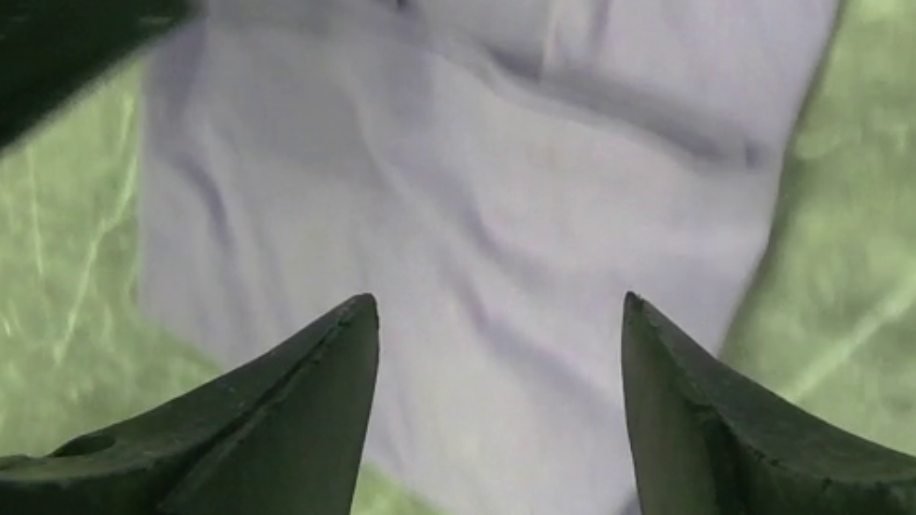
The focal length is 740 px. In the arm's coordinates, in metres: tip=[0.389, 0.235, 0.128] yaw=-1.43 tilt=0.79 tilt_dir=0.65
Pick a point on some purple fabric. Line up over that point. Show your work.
Purple fabric: pixel (489, 81)
Going straight down, the gripper lands at: (658, 213)
Gap right in the image ≈ -0.064 m
Gap up in the image ≈ 0.044 m
Image right, in the arm's axes = (cos(yaw), sin(yaw)) = (cos(-1.43), sin(-1.43)) = (0.140, -0.990)
Image up, in the arm's axes = (-sin(yaw), cos(yaw)) = (0.990, 0.140)
Move = gap right × image right + gap up × image up = -0.064 × (0.140, -0.990) + 0.044 × (0.990, 0.140) = (0.035, 0.070) m
New position = tip + move = (0.389, 0.235) + (0.035, 0.070) = (0.424, 0.305) m
Length of the move = √(0.035² + 0.070²) = 0.078 m
Already lined up (within 0.02 m)? 0.078 ≥ 0.02, so no
